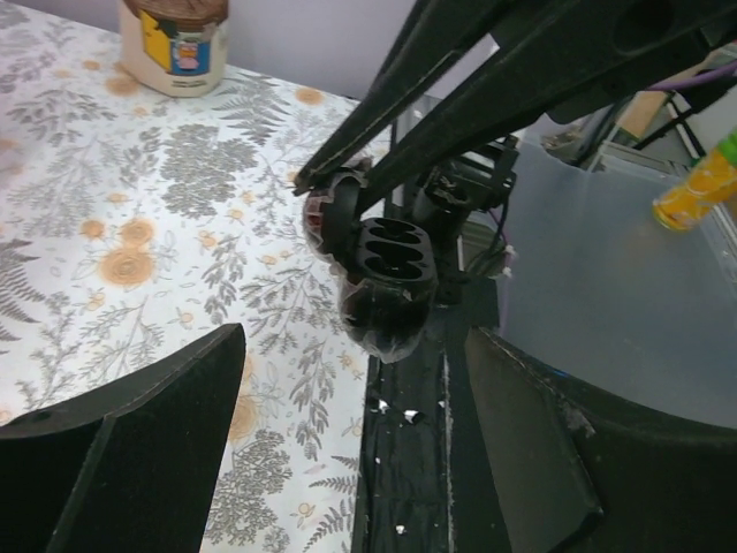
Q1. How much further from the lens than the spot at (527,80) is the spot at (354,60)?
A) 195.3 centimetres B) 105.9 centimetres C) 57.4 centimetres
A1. C

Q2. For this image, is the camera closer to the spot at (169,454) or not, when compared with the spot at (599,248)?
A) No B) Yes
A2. B

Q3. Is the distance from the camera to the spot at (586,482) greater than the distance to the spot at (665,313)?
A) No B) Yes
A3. A

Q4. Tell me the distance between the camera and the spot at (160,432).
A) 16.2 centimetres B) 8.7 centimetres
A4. B

